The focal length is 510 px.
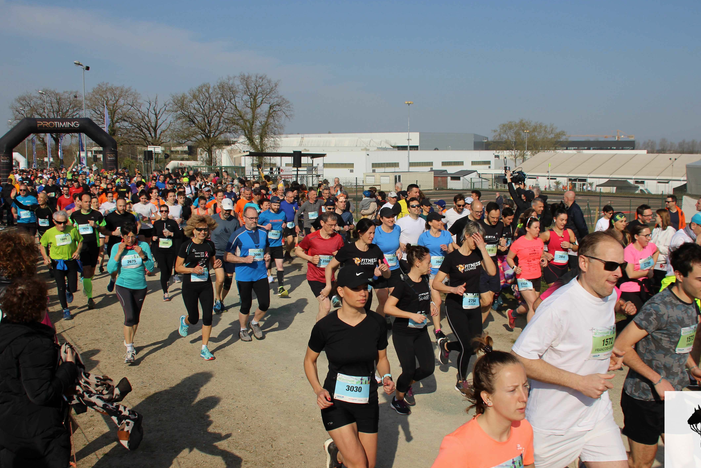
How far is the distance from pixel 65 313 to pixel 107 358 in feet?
7.86

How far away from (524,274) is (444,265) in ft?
7.22

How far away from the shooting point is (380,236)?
748 cm

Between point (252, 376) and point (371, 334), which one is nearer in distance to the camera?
point (371, 334)

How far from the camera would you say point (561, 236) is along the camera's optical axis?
25.7 feet

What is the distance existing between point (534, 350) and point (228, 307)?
7643 millimetres

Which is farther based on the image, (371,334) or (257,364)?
(257,364)

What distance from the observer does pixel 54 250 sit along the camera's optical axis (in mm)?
8770

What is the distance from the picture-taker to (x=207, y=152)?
55276mm

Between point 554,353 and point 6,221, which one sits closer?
point 554,353

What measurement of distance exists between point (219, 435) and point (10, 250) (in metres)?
2.49

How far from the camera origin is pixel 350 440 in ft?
11.5

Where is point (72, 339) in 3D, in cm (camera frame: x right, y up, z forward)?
(-416, -159, 783)

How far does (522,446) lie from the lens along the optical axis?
8.17ft

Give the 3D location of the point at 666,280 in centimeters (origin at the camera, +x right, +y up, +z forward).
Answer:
(367, -54, 580)

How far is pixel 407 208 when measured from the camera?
1090cm

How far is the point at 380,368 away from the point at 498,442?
1.63m

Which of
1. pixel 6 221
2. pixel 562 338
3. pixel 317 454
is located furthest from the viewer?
pixel 6 221

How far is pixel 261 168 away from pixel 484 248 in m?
38.6

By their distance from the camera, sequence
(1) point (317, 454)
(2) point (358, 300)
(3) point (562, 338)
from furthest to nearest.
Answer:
(1) point (317, 454), (2) point (358, 300), (3) point (562, 338)

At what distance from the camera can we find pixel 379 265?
639 cm

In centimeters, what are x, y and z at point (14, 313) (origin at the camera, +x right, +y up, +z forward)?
(-202, -48, 315)

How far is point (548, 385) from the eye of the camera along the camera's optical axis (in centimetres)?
308
